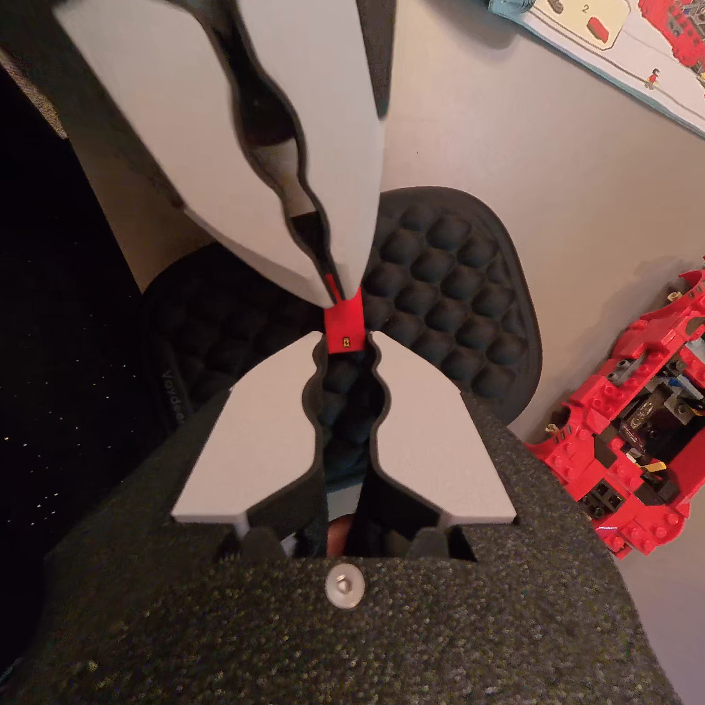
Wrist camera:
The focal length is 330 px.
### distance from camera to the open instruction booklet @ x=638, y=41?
169 mm.

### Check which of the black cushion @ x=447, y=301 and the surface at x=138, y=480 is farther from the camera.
The black cushion @ x=447, y=301.

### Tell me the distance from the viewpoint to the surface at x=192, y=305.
144 mm.

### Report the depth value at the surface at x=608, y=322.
171 mm.

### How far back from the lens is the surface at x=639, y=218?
171 mm.

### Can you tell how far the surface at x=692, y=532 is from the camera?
174 mm.

